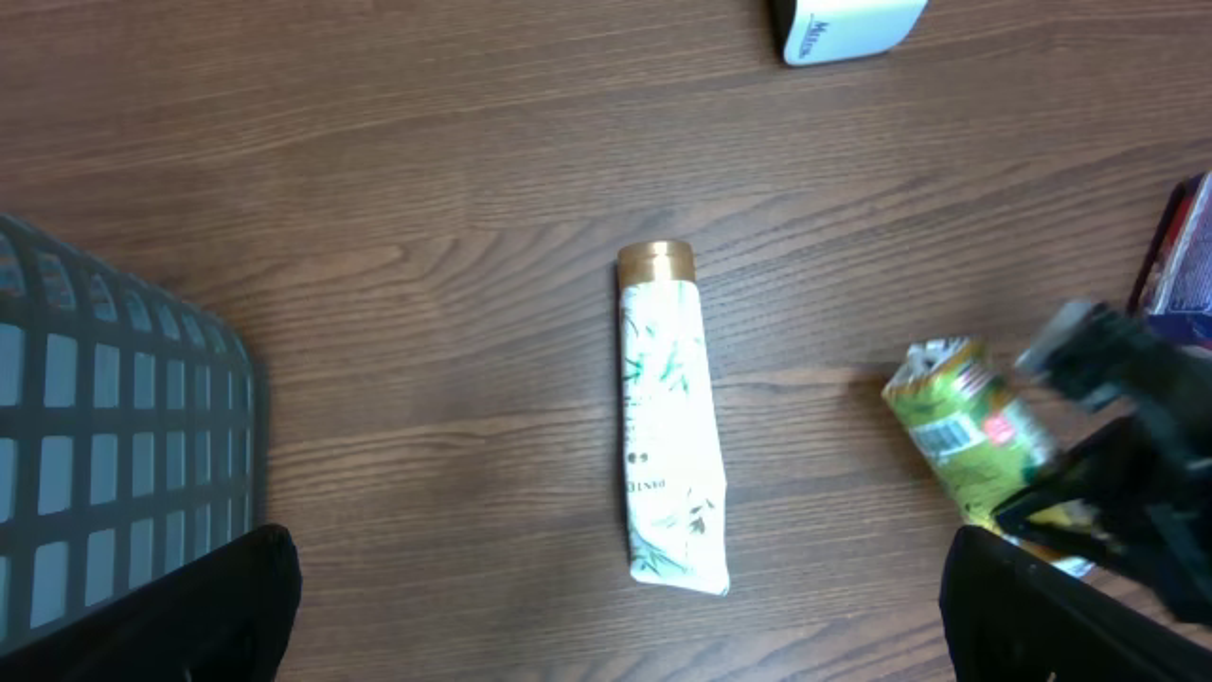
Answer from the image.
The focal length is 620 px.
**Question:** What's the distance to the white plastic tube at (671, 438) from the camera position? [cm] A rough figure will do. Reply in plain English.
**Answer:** In camera coordinates, the white plastic tube at (671, 438) has a depth of 36 cm.

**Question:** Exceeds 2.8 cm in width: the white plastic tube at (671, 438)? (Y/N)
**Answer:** Y.

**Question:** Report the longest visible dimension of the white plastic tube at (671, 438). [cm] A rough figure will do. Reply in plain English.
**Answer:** The maximum extent of the white plastic tube at (671, 438) is roughly 20 cm.

